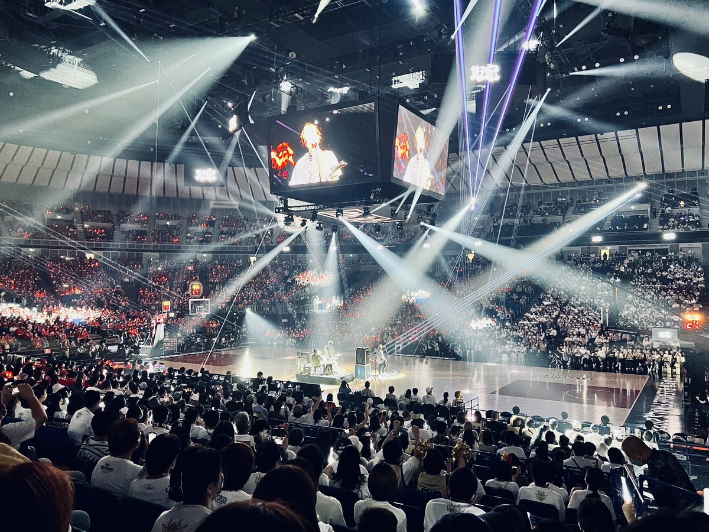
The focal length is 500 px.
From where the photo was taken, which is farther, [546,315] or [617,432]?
[546,315]

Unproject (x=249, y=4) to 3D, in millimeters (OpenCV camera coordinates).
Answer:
(-2762, -6848, 13023)

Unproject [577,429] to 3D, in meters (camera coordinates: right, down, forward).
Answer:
(4.71, 3.45, 10.50)

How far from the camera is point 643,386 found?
59.1ft

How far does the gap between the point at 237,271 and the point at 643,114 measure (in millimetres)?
28136

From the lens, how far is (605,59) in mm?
14938

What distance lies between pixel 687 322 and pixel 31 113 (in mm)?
29103

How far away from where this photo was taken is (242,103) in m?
15.1

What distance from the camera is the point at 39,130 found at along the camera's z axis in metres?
24.9

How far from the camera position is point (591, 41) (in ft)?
47.6

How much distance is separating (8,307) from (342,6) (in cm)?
2492

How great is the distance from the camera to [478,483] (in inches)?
178

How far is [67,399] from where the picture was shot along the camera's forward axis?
8.83 metres

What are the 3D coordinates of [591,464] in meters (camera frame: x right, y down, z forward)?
(3.01, 2.52, 6.31)

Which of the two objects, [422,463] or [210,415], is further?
[210,415]

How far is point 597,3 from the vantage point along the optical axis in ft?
38.3

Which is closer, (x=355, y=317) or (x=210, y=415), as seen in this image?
(x=210, y=415)

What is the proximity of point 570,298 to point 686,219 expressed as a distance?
7.22 metres

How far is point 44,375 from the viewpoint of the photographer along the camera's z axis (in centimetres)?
1190

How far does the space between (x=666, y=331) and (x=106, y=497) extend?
72.9ft

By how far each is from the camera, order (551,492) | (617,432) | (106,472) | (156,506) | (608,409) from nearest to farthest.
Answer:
(156,506) < (106,472) < (551,492) < (617,432) < (608,409)

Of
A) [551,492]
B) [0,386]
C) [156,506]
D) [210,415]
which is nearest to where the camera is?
[156,506]

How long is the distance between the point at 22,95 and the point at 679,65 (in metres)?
22.5
